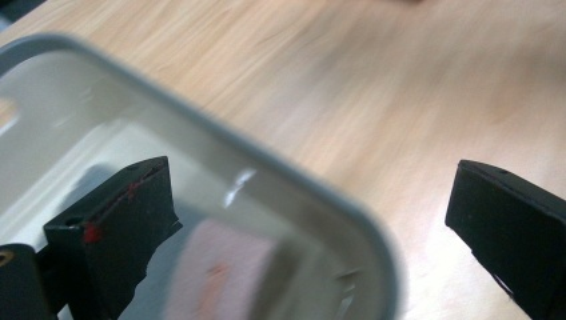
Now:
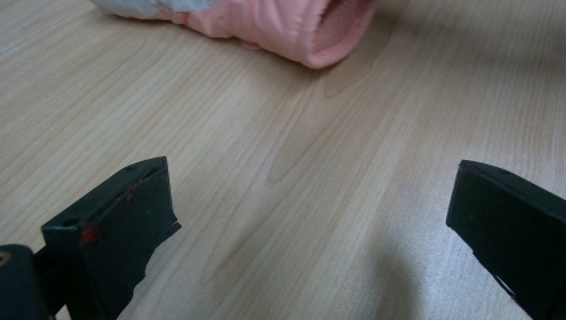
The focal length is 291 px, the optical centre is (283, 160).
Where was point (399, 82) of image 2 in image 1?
[544, 113]
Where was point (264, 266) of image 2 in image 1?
hidden
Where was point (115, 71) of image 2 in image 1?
[342, 86]
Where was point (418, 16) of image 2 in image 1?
[553, 61]
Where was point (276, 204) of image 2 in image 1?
hidden
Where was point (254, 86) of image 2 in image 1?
[445, 107]
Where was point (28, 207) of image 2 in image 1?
[325, 178]
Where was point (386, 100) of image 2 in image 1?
[536, 126]
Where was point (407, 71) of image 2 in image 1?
[549, 105]
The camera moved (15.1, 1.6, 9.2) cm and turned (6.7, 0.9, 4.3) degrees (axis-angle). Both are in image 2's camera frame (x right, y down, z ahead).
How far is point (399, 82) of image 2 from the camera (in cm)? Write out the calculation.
Same point in image 1: (544, 113)
Lens distortion: small
With the camera's turn undone = (544, 113) rotated by (-6.7, -0.9, -4.3) degrees = (529, 129)
Disparity in x = 529 - 399 = 130 px
Pixels from centre = 529 - 283 = 246 px
Depth = (focal length * move right - pixels from centre * move ahead) / disparity = (291 * 15.1 - 246 * 9.2) / 130 = (4394.1 - 2263.2) / 130 = 2130.9 / 130 = 16.4 cm
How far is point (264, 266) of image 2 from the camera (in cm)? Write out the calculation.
Same point in image 1: hidden, so can't triangulate
Depth by eye: about 11.5 cm
